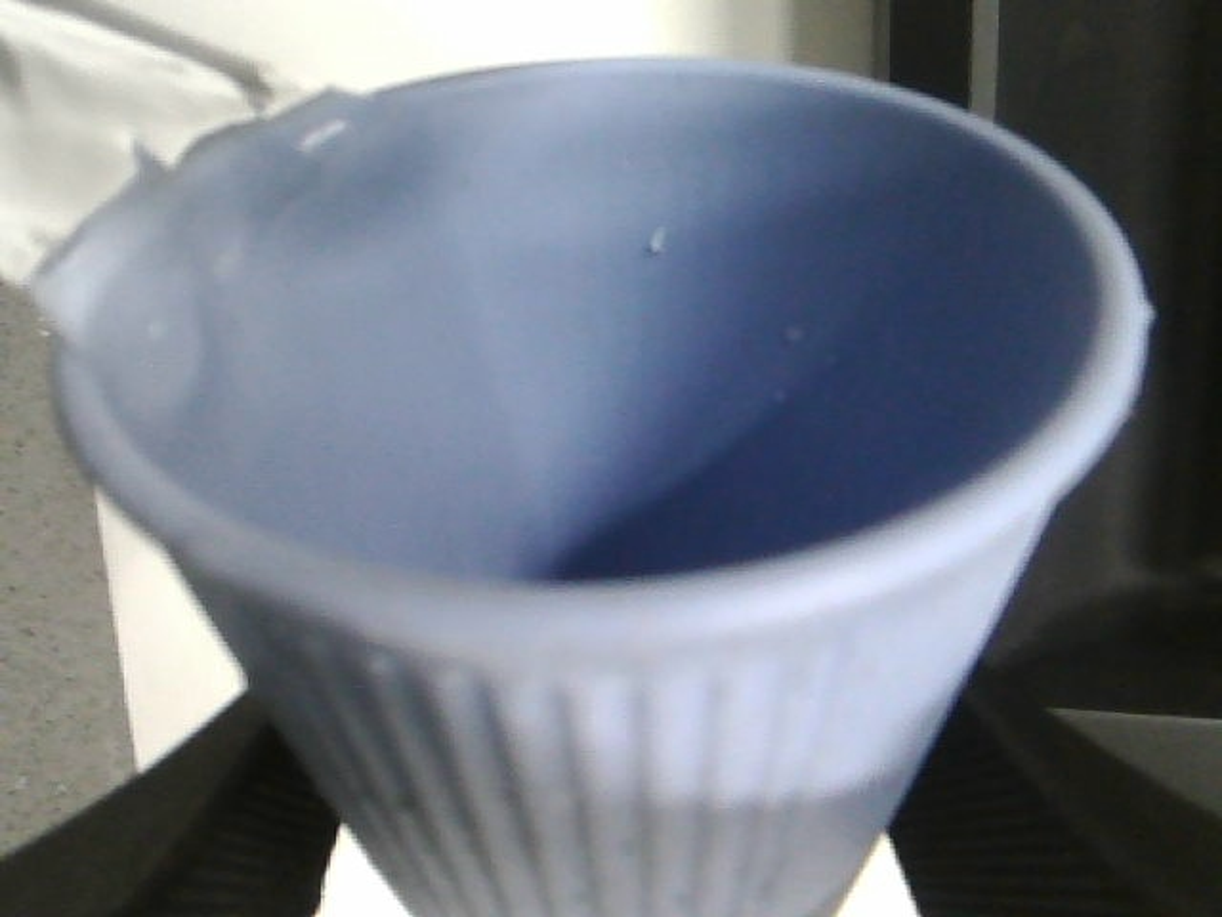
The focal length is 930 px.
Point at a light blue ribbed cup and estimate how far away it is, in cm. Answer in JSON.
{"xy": [604, 430], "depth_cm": 12.9}
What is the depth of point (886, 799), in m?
0.085
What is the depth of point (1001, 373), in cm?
8.5
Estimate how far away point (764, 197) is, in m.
0.108
